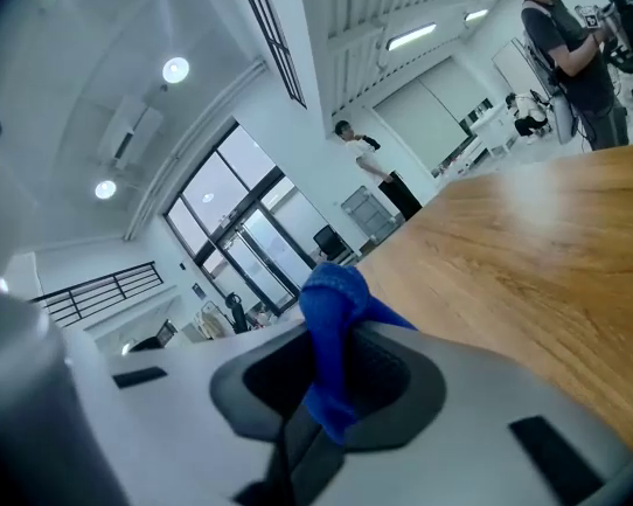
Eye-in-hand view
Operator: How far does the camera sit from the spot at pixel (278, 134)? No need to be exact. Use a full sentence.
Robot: The distance between the lens and the spot at pixel (278, 134) is 345 cm.
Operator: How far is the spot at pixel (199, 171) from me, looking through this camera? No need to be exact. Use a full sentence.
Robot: The distance between the lens and the spot at pixel (199, 171) is 414 cm.
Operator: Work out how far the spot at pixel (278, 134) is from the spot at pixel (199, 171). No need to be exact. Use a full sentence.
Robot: In the real scene, the spot at pixel (278, 134) and the spot at pixel (199, 171) are separated by 257 cm, point to point.
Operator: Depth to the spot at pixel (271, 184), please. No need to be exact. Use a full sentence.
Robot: Measured from the camera, the spot at pixel (271, 184) is 394 cm away.
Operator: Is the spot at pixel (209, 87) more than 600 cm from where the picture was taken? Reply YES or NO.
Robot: NO
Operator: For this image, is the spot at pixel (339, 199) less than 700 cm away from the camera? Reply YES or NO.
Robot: YES
